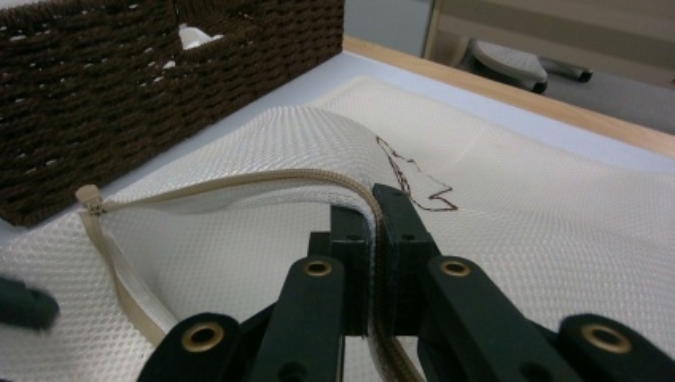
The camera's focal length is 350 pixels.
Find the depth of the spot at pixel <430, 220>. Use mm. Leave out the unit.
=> 236
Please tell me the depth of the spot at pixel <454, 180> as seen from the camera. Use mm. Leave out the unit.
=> 268
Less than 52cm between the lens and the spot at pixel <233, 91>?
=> Yep.
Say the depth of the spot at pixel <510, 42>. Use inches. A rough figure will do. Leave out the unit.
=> 48
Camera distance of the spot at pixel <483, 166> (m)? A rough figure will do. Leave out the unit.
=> 0.28
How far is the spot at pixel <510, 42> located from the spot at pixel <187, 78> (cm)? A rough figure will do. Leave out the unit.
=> 127
